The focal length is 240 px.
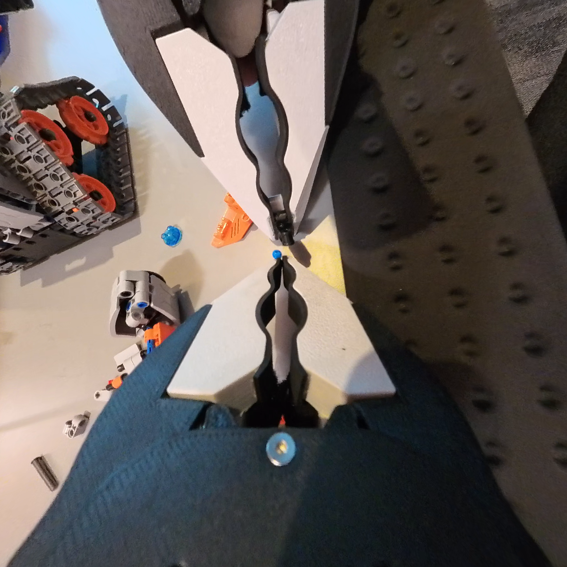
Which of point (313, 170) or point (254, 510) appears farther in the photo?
point (313, 170)

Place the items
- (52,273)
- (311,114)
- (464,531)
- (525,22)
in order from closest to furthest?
(464,531), (311,114), (52,273), (525,22)

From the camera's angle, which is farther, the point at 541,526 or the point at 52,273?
the point at 52,273

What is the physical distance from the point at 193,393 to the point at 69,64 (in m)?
0.41

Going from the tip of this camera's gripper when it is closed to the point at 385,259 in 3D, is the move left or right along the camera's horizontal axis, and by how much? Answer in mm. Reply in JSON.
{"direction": "right", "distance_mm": 53}

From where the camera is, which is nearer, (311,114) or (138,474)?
(138,474)

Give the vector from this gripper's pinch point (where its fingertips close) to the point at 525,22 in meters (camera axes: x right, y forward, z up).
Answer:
(0.846, 0.679, 0.895)

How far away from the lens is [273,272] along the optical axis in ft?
0.39

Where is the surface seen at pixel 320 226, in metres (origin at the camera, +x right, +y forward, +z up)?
(0.025, 0.158, 0.038)

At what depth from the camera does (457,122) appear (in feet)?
0.41

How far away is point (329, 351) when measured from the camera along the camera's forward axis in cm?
7.5

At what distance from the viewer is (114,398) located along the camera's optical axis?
0.06m

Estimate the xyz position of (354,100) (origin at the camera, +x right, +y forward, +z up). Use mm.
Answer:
(42, 141, 108)

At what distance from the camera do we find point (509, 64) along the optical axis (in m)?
0.83

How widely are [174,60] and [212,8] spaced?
0.092 feet

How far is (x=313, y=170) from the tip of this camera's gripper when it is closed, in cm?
5.4

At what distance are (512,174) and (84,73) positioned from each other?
1.322 ft

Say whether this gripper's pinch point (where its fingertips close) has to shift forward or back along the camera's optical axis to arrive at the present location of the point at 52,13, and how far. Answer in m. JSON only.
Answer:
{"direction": "forward", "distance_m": 0.149}

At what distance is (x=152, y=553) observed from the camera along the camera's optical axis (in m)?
0.04

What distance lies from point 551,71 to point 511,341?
1275mm

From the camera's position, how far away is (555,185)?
4.92 inches

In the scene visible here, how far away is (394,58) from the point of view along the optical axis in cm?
13.8

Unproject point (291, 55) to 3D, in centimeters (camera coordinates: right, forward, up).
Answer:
(0.3, 9.5, 9.1)

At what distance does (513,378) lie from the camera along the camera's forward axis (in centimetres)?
10.2

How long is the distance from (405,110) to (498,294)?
0.11 meters

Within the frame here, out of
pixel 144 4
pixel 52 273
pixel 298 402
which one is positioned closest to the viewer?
pixel 144 4

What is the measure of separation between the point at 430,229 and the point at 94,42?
0.40m
